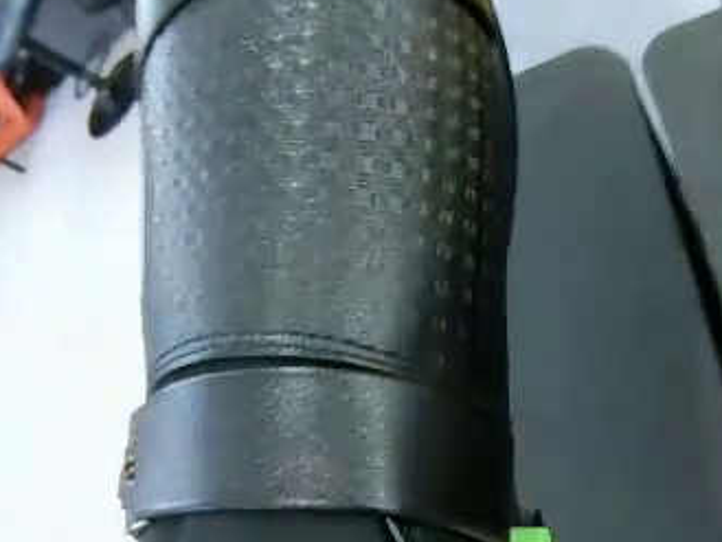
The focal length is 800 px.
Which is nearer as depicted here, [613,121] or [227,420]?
[227,420]

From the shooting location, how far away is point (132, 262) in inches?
96.49

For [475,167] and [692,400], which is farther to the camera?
[692,400]

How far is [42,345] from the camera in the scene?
8.814 ft

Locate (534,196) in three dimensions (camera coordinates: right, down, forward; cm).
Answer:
(7.9, -3.5, 36.1)

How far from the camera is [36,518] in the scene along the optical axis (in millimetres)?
2441

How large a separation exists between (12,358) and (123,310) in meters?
0.748

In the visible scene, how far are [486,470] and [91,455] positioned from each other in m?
2.418

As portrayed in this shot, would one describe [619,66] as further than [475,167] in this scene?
Yes

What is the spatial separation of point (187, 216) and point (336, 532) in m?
0.050

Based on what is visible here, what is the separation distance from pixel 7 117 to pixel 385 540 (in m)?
3.652

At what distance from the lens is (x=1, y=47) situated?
2399 mm

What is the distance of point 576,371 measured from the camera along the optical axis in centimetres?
34.1

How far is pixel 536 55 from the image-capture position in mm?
1731

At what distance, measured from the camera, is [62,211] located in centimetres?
287.1

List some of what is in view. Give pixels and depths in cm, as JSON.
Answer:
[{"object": "glossy black shoe", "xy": [323, 220], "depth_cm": 11.0}, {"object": "matte-black stand", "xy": [630, 354], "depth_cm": 32.7}]

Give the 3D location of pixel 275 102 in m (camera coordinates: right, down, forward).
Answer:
(-0.013, -0.025, 0.115)

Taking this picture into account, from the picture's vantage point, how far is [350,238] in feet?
0.358
